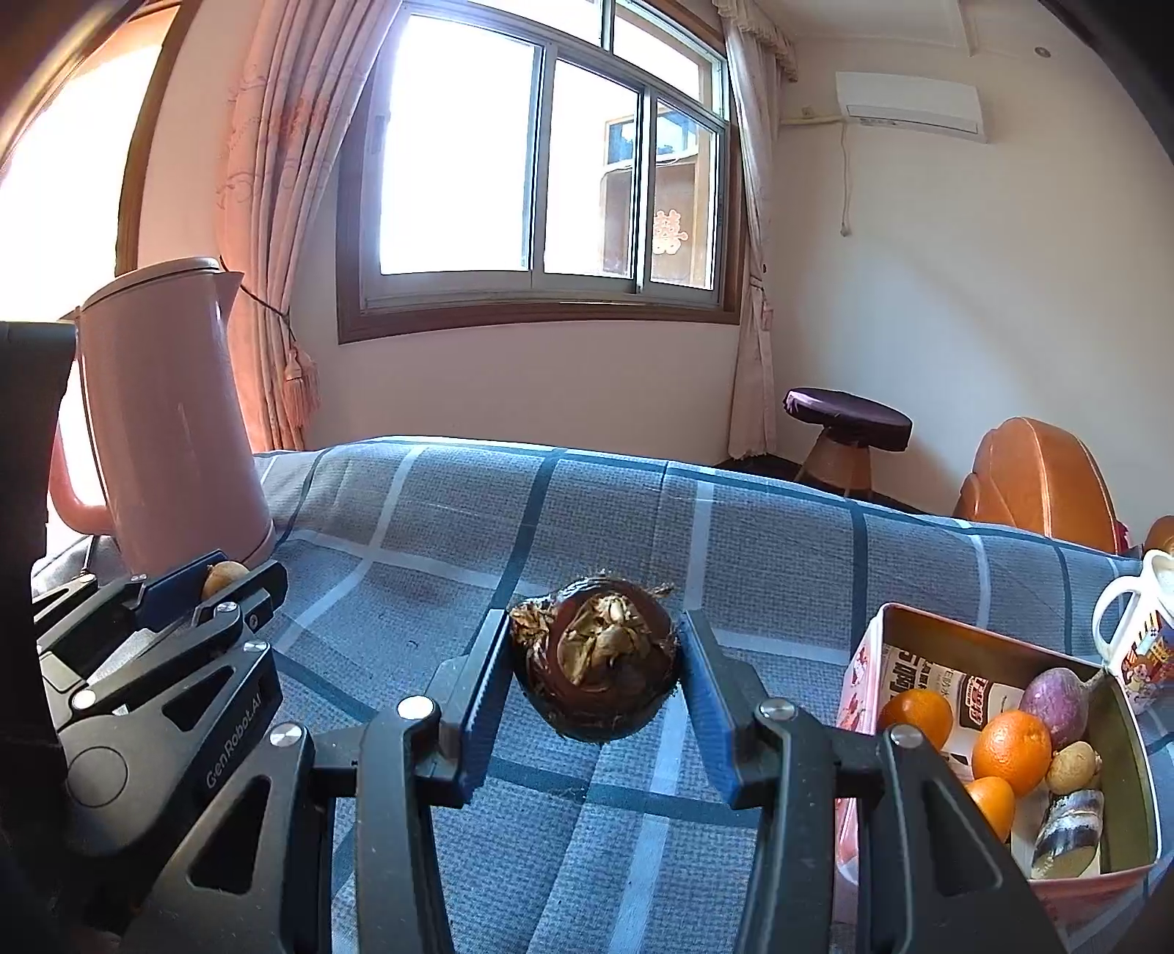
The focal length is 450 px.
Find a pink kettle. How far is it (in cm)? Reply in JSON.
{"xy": [205, 511], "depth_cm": 22.1}
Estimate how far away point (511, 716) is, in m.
0.187
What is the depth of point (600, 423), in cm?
159.7
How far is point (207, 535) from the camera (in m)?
0.222
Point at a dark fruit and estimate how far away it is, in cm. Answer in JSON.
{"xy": [593, 650], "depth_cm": 10.0}
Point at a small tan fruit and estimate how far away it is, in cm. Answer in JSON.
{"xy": [221, 574], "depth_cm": 12.5}
